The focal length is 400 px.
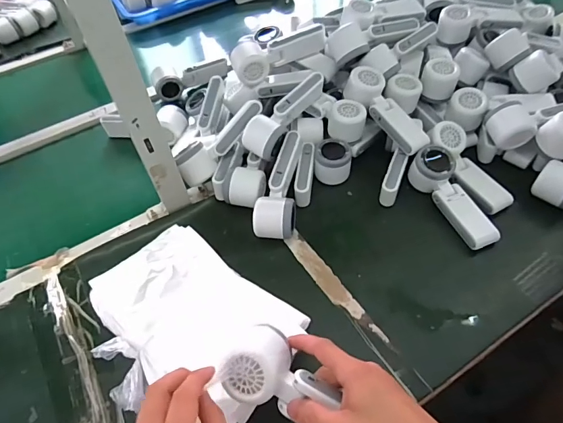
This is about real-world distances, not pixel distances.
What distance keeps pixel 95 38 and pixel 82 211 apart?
349 mm

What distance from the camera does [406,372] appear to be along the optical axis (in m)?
0.462

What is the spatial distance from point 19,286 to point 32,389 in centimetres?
15.7

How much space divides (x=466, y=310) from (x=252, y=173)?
0.347 metres

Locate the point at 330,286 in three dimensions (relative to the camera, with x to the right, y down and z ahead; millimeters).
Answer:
(66, 100, 536)

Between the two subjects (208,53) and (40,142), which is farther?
(208,53)

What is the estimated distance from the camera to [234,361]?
0.356 metres

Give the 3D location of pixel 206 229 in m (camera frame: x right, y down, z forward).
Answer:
(-0.112, 0.027, 0.601)

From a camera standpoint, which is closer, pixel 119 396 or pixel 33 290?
pixel 119 396

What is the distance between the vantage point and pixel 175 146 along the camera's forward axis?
2.344ft

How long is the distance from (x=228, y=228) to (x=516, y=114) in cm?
47.2

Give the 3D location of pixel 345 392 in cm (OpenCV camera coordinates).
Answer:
(5.4, 15.3, 33.6)

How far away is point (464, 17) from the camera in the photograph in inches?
28.11

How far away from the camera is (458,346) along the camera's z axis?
18.73 inches

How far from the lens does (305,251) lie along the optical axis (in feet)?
1.886

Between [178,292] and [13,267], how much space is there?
1.013 feet

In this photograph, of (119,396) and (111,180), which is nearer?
(119,396)

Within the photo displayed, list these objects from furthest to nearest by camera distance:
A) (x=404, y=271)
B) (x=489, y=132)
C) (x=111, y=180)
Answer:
(x=111, y=180) → (x=489, y=132) → (x=404, y=271)

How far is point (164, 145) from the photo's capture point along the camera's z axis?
54.3cm

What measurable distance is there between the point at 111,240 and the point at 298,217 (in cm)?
28.6

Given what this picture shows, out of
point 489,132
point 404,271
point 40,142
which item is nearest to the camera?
point 404,271

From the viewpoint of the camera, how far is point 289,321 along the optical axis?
46.5cm

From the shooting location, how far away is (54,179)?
723 mm
